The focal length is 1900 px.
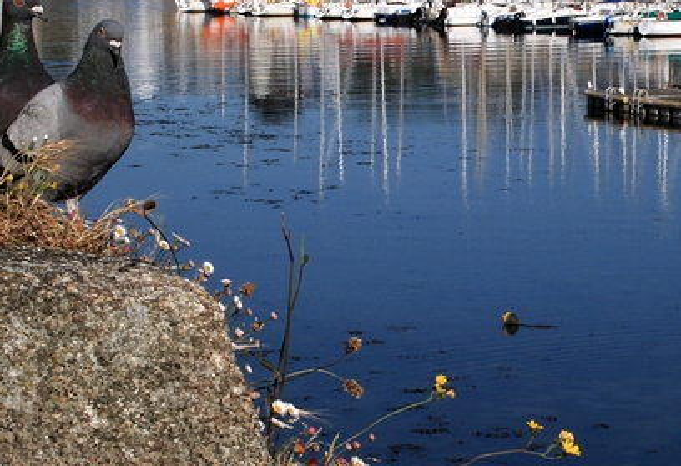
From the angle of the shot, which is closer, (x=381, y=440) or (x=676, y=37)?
(x=381, y=440)

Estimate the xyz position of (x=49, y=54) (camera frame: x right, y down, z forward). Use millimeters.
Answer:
(-7295, -4488, 48226)

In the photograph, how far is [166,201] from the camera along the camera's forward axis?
2645 cm

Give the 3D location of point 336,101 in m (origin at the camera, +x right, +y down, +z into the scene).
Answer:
(-0.09, -2.94, 42.38)

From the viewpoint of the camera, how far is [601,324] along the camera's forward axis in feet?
59.3

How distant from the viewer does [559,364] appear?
16.4m

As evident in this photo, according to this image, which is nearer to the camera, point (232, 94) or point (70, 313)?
point (70, 313)

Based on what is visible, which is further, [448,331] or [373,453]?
[448,331]

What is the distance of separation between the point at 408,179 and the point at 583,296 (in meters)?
10.0

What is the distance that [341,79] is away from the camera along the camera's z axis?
48464 millimetres

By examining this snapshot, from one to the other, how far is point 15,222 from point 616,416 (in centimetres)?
913

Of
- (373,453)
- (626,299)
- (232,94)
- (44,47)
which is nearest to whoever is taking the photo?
(373,453)

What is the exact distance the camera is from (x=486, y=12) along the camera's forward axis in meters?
69.5

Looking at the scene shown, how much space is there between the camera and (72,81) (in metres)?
7.02

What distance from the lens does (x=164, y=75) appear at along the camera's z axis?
164ft

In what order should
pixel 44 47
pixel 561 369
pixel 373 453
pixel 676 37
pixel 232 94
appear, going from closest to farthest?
pixel 373 453 < pixel 561 369 < pixel 232 94 < pixel 44 47 < pixel 676 37

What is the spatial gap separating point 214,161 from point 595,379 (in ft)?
53.2

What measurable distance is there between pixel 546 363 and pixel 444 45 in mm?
45546

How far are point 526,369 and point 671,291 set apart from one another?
14.0 ft

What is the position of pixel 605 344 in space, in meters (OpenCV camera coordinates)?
(2.41, 1.02, 17.22)

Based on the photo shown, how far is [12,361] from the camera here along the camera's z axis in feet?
17.8

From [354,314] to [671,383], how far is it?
148 inches

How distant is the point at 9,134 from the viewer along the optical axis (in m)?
6.96
